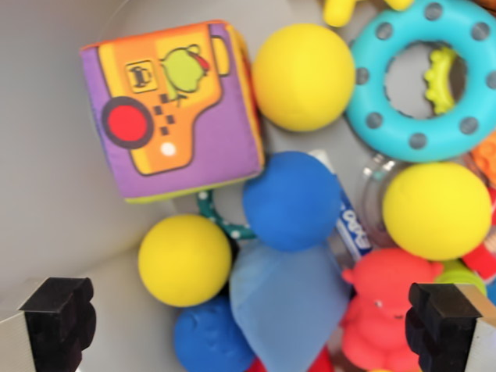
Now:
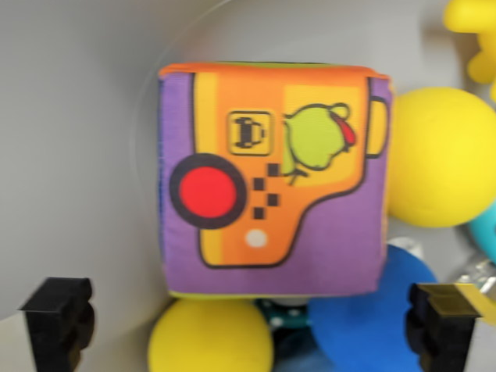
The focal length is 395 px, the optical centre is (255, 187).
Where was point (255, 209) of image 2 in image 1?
[161, 128]
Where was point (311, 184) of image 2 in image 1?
[191, 103]
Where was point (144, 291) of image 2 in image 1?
[125, 221]
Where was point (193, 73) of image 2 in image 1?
[97, 46]
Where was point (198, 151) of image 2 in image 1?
[113, 96]
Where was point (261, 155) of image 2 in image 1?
[153, 89]
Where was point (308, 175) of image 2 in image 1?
[187, 97]
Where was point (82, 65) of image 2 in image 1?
[39, 63]
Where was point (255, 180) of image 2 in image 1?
[154, 108]
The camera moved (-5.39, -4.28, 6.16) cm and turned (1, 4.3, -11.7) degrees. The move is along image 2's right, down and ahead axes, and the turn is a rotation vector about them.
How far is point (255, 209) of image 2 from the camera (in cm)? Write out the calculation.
Match in image 1: (161, 128)
Lens distortion: small
With the camera's turn undone = (161, 128) rotated by (-1, -4.3, 11.7) degrees = (143, 113)
Shift in x = 143 - 255 = -112 px
Pixels from centre = 143 - 255 = -112 px
Depth = (focal length · move right - pixels from centre · move ahead) / shift = (395 · (-5.39) - (-112) · 6.16) / (-112) = (-2129.05 - (-689.92)) / (-112) = -1439.13 / (-112) = 12.8 cm
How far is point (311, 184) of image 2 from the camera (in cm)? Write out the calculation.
Match in image 1: (191, 103)
Lens distortion: small
With the camera's turn undone = (191, 103) rotated by (-1, -4.3, 11.7) degrees = (179, 95)
Shift in x = 179 - 311 = -132 px
Pixels from centre = 179 - 255 = -76 px
Depth = (focal length · move right - pixels from centre · move ahead) / shift = (395 · (-5.39) - (-76) · 6.16) / (-132) = (-2129.05 - (-468.16)) / (-132) = -1660.89 / (-132) = 12.6 cm
